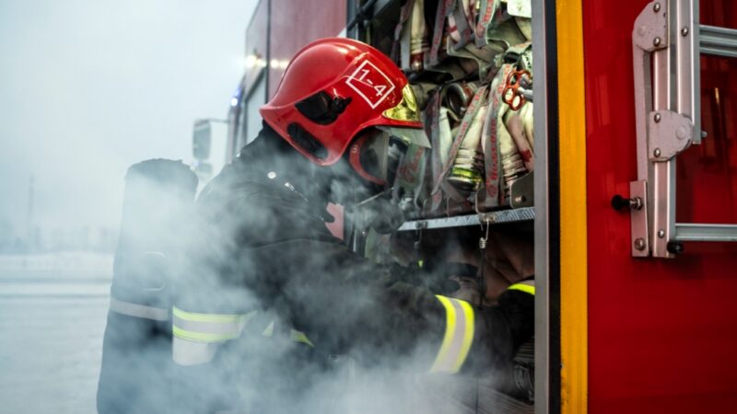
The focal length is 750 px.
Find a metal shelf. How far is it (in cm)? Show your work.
Location: (472, 219)
Endpoints: (399, 228), (534, 212)
Size in the image = √((534 - 399)² + (228 - 212)²) = 136 px
True size ≈ 29.3 cm
Distance from the camera = focal length · true size / size in the image = 750 · 29.3 / 136 = 161.6 cm
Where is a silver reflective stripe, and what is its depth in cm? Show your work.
Location: (454, 336)
Endpoints: (448, 373), (460, 300)
Size in the image = √((460 - 448)² + (373 - 300)²) = 74 px
True size ≈ 13.0 cm
Distance from the camera = focal length · true size / size in the image = 750 · 13.0 / 74 = 131.8 cm
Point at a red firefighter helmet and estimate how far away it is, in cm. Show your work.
Location: (340, 98)
Endpoints: (261, 108), (414, 95)
Size in the image = √((414 - 261)² + (108 - 95)²) = 154 px
True size ≈ 32.6 cm
Distance from the camera = focal length · true size / size in the image = 750 · 32.6 / 154 = 158.8 cm
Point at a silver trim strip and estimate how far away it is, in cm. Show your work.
Location: (138, 310)
Endpoints: (110, 304), (168, 316)
Size in the image = √((168 - 110)² + (316 - 304)²) = 59 px
True size ≈ 10.9 cm
Distance from the camera = focal length · true size / size in the image = 750 · 10.9 / 59 = 138.6 cm
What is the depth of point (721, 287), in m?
1.197
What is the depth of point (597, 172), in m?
1.156
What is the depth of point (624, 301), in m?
1.154
